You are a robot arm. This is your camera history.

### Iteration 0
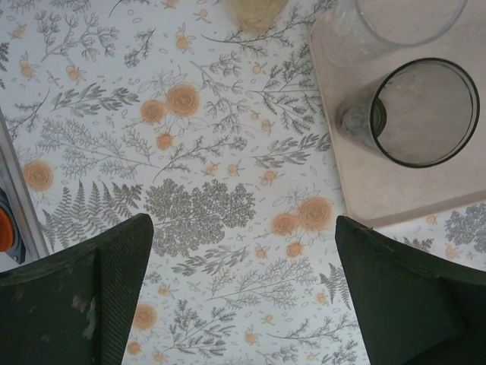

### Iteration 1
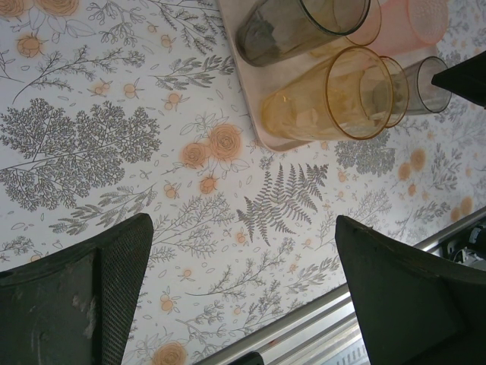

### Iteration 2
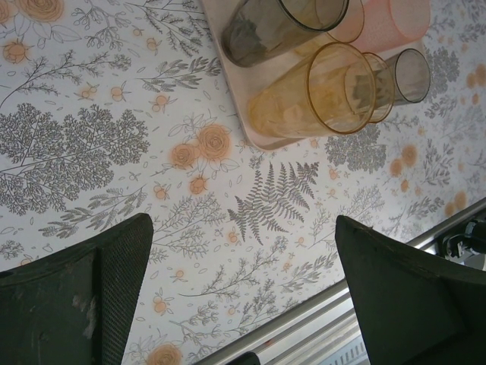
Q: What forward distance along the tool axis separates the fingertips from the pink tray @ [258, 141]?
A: Something like 21.0 centimetres.
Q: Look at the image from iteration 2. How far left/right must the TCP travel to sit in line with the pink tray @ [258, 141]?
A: Roughly 2.0 centimetres right for the pink tray @ [258, 141].
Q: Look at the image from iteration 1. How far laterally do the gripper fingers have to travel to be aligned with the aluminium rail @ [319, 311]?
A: 11.7 centimetres right, more or less.
